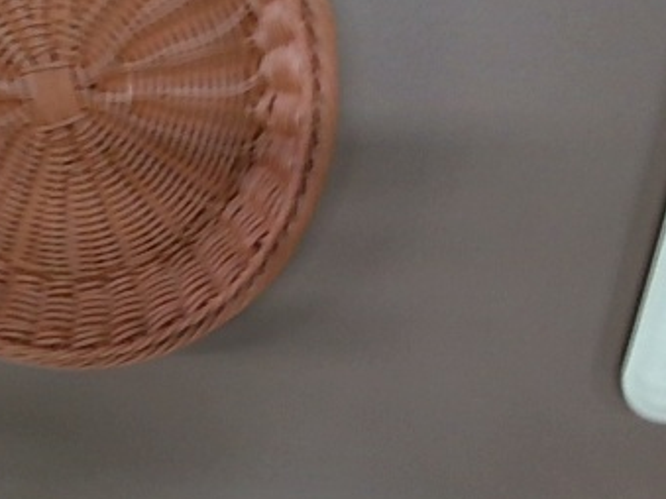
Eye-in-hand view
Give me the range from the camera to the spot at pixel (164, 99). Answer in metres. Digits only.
0.417
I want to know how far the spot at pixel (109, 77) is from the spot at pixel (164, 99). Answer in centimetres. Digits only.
3.1
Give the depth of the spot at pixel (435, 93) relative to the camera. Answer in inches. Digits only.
17.1
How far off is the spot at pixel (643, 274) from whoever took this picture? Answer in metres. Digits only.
0.476
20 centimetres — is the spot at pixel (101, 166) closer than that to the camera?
No
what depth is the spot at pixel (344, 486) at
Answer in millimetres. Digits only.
515
